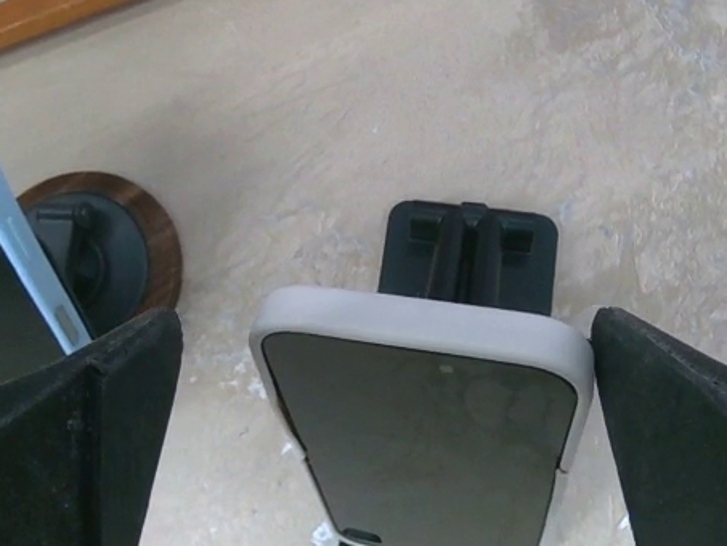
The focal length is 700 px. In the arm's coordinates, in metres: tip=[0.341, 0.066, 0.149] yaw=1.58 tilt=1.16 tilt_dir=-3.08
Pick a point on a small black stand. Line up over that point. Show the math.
Small black stand: pixel (467, 249)
Spot straight below the gripper: (386, 323)
Error right in the image: about 0.016 m
Error up in the image: about 0.044 m
Image right, in the arm's axes = (cos(yaw), sin(yaw)) = (cos(1.58), sin(1.58)) = (-0.009, 1.000)
Image up, in the arm's axes = (-sin(yaw), cos(yaw)) = (-1.000, -0.009)
Move = error right * image right + error up * image up = 0.016 * (-0.009, 1.000) + 0.044 * (-1.000, -0.009) = (-0.044, 0.016) m
Target = tip + move = (0.341, 0.066) + (-0.044, 0.016) = (0.297, 0.082) m
Distance to move = sqrt((-0.044)^2 + 0.016^2) = 0.047 m
Lined up already (within 0.02 m)? 0.047 >= 0.02, so no
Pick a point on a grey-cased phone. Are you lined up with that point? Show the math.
Grey-cased phone: pixel (426, 447)
Spot straight below the gripper: (386, 323)
Error right in the image: about 0.007 m
Error up in the image: about -0.026 m
Image right, in the arm's axes = (cos(yaw), sin(yaw)) = (cos(1.58), sin(1.58)) = (-0.009, 1.000)
Image up, in the arm's axes = (-sin(yaw), cos(yaw)) = (-1.000, -0.009)
Move = error right * image right + error up * image up = 0.007 * (-0.009, 1.000) + (-0.026) * (-1.000, -0.009) = (0.026, 0.007) m
Target = tip + move = (0.341, 0.066) + (0.026, 0.007) = (0.367, 0.073) m
Distance to move = sqrt(0.026^2 + 0.007^2) = 0.027 m
Lined up (within 0.02 m)? 0.027 >= 0.02, so no
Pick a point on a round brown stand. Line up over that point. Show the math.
Round brown stand: pixel (130, 228)
Spot straight below the gripper: (386, 323)
Error right in the image: about -0.127 m
Error up in the image: about 0.063 m
Image right, in the arm's axes = (cos(yaw), sin(yaw)) = (cos(1.58), sin(1.58)) = (-0.009, 1.000)
Image up, in the arm's axes = (-sin(yaw), cos(yaw)) = (-1.000, -0.009)
Move = error right * image right + error up * image up = -0.127 * (-0.009, 1.000) + 0.063 * (-1.000, -0.009) = (-0.062, -0.128) m
Target = tip + move = (0.341, 0.066) + (-0.062, -0.128) = (0.279, -0.062) m
Distance to move = sqrt((-0.062)^2 + (-0.128)^2) = 0.142 m
Lined up already (within 0.02 m)? 0.142 >= 0.02, so no
